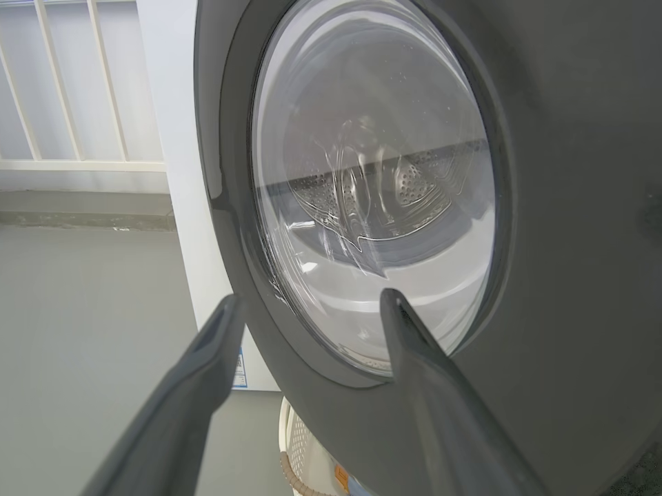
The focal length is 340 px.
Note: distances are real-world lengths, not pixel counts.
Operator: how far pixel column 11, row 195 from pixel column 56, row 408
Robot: 122.0 centimeters
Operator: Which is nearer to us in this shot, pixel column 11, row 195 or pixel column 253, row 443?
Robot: Pixel column 253, row 443
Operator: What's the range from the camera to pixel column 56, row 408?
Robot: 59.9 centimeters
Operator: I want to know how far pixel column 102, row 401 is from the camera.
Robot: 61.8 centimeters
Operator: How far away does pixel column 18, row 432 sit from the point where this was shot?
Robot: 55.1 centimeters
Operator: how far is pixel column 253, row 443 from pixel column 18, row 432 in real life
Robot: 40.5 centimeters
